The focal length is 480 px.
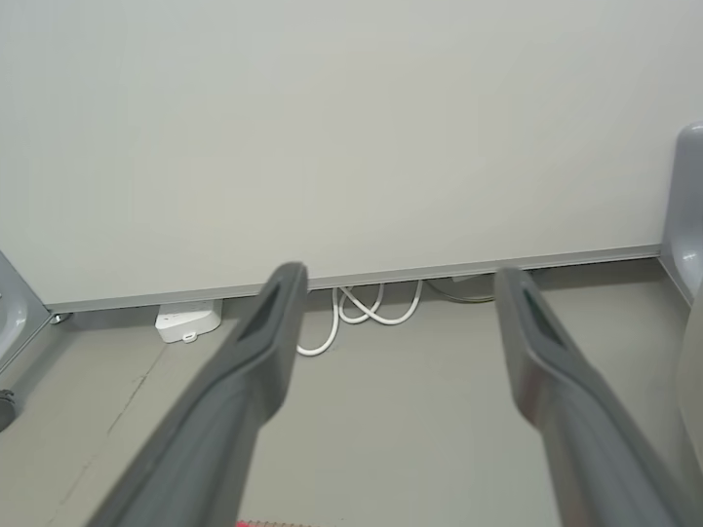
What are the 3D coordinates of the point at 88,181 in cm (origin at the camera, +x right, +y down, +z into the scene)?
(-33.4, -10.5, 64.0)

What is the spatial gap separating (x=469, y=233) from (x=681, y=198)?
0.25 m

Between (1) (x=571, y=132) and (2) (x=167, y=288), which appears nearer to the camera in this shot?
(1) (x=571, y=132)

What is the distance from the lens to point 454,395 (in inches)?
22.46

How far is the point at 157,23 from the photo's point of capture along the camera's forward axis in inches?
19.71

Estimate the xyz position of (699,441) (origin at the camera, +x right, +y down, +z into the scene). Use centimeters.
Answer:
(24.9, 12.9, 31.5)

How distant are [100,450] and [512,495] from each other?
51.2cm

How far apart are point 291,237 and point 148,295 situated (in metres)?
0.27

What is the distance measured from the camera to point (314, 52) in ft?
1.61

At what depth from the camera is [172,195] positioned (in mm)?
632

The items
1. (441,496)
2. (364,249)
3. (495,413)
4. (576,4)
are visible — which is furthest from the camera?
(364,249)

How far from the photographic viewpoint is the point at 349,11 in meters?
0.46

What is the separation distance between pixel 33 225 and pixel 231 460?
76.2 centimetres

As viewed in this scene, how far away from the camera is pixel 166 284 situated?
736mm

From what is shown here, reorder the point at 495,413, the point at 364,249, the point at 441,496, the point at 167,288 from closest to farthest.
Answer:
1. the point at 441,496
2. the point at 495,413
3. the point at 364,249
4. the point at 167,288

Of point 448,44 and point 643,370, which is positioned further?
point 643,370

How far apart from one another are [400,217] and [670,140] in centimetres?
32.0

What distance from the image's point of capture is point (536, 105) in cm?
48.5

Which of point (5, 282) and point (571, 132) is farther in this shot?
point (5, 282)

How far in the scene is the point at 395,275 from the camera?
0.66 metres

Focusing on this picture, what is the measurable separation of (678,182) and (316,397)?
1.674 feet

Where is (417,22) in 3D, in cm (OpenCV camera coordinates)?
(6.4, -23.6, 45.6)

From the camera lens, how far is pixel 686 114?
0.46 metres
